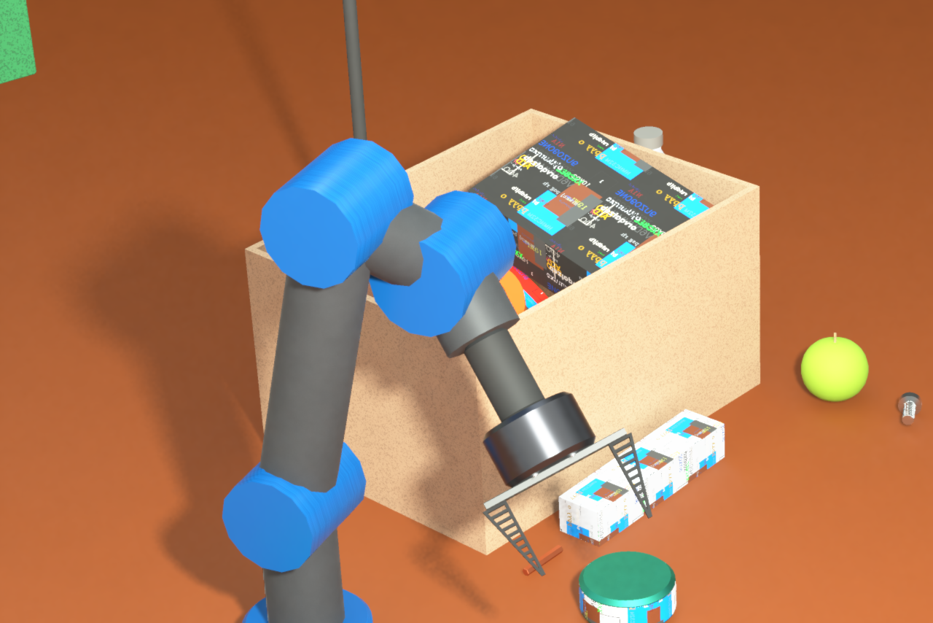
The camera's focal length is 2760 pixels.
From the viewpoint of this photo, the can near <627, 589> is 7.9 feet away.
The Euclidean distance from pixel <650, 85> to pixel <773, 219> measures 1.3 feet.
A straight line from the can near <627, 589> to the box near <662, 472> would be 0.6 feet long.
